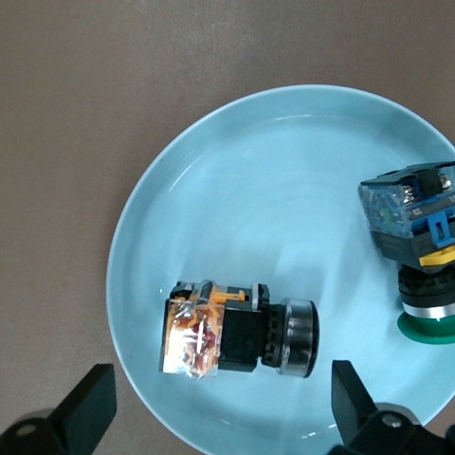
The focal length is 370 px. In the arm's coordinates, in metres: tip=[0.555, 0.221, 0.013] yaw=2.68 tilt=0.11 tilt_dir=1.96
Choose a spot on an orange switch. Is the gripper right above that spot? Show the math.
Orange switch: at (226, 332)
Where the gripper would land: (225, 370)
Error right in the picture ≈ 0.000 m
Error up in the picture ≈ 0.021 m
Picture right, in the arm's axes = (cos(yaw), sin(yaw)) = (cos(2.68), sin(2.68)) = (-0.895, 0.445)
Picture up, in the arm's axes = (-sin(yaw), cos(yaw)) = (-0.445, -0.895)
Move = error right × picture right + error up × picture up = 0.000 × (-0.895, 0.445) + 0.021 × (-0.445, -0.895) = (-0.009, -0.019) m
New position = tip + move = (0.555, 0.221) + (-0.009, -0.019) = (0.546, 0.202) m
Distance to move = √((-0.009)² + (-0.019)²) = 0.021 m
Lined up (within 0.02 m)? 0.021 ≥ 0.02, so no
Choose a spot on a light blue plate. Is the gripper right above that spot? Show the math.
Light blue plate: at (254, 160)
Where the gripper would land: (225, 370)
Error right in the picture ≈ 0.016 m
Error up in the picture ≈ 0.093 m
Picture right, in the arm's axes = (cos(yaw), sin(yaw)) = (cos(2.68), sin(2.68)) = (-0.895, 0.445)
Picture up, in the arm's axes = (-sin(yaw), cos(yaw)) = (-0.445, -0.895)
Move = error right × picture right + error up × picture up = 0.016 × (-0.895, 0.445) + 0.093 × (-0.445, -0.895) = (-0.056, -0.076) m
New position = tip + move = (0.555, 0.221) + (-0.056, -0.076) = (0.499, 0.145) m
Distance to move = √((-0.056)² + (-0.076)²) = 0.094 m
Lined up (within 0.02 m)? 0.094 ≥ 0.02, so no
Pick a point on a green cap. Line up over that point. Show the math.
Green cap: at (445, 328)
Where the gripper would land: (225, 370)
Error right in the picture ≈ 0.099 m
Error up in the picture ≈ 0.017 m
Picture right, in the arm's axes = (cos(yaw), sin(yaw)) = (cos(2.68), sin(2.68)) = (-0.895, 0.445)
Picture up, in the arm's axes = (-sin(yaw), cos(yaw)) = (-0.445, -0.895)
Move = error right × picture right + error up × picture up = 0.099 × (-0.895, 0.445) + 0.017 × (-0.445, -0.895) = (-0.096, 0.029) m
New position = tip + move = (0.555, 0.221) + (-0.096, 0.029) = (0.459, 0.250) m
Distance to move = √((-0.096)² + 0.029²) = 0.100 m
Lined up before the move (within 0.02 m)? 0.100 ≥ 0.02, so no
